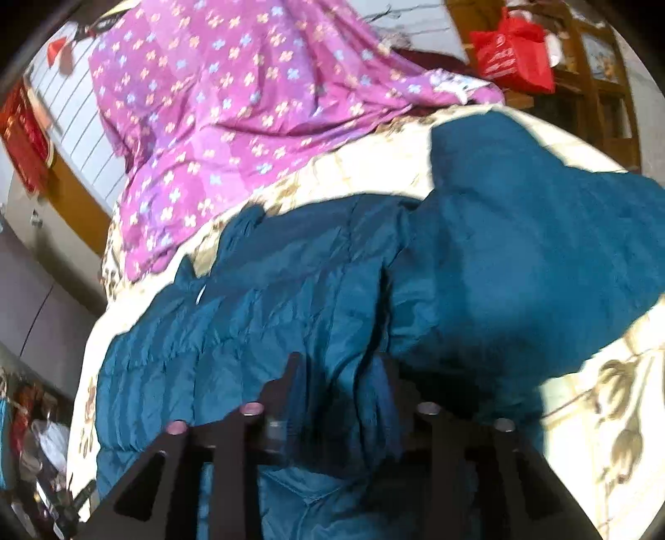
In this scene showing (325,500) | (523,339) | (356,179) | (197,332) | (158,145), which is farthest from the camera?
(158,145)

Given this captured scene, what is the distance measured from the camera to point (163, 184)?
57.1cm

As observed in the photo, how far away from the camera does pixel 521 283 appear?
0.091 meters

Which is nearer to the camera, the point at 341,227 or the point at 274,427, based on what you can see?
the point at 274,427

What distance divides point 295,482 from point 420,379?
0.099 metres

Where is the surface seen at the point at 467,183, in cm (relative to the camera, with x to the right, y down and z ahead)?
(7.3, -6.2, 11.9)

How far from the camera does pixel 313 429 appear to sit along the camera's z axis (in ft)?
0.415

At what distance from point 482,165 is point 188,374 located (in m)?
0.265

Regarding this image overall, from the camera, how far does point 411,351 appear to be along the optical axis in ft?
0.455

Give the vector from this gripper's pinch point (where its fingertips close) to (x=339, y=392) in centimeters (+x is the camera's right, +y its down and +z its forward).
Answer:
(0.1, 1.7, 0.3)

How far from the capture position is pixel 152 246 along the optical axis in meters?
0.594

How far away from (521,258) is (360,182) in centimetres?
30.8

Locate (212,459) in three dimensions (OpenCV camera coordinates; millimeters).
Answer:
(-39, 52, 62)

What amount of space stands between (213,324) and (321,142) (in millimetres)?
652

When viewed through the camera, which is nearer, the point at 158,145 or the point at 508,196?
the point at 508,196

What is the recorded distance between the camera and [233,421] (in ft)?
0.225

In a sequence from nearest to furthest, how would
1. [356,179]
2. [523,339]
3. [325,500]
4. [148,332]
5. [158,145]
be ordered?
1. [523,339]
2. [325,500]
3. [148,332]
4. [356,179]
5. [158,145]

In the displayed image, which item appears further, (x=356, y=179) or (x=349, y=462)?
(x=356, y=179)

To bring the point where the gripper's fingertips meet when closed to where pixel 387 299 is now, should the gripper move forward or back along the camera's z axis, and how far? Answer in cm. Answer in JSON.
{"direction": "forward", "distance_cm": 3.8}

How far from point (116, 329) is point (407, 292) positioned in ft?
2.523

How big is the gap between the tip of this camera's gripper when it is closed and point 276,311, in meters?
0.075

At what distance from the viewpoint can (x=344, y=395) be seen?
0.131 meters

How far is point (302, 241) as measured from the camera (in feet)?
0.824

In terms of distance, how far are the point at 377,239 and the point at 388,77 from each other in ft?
2.254

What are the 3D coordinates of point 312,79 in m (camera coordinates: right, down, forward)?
(-0.069, -0.648, 0.564)

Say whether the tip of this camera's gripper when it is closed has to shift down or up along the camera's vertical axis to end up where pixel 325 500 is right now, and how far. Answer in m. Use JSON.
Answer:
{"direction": "down", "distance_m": 0.083}

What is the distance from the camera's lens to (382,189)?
32.1 centimetres
